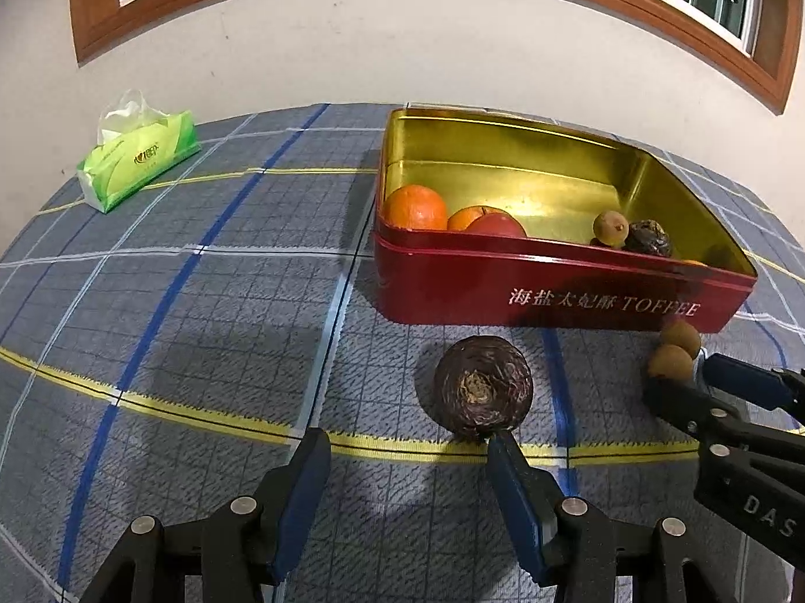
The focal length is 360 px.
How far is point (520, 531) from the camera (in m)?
0.078
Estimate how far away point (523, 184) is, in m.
0.261
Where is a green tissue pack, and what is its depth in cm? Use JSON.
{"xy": [142, 140], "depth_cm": 24.4}
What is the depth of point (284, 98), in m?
0.489
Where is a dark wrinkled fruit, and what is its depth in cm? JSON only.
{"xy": [481, 376], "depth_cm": 12.4}
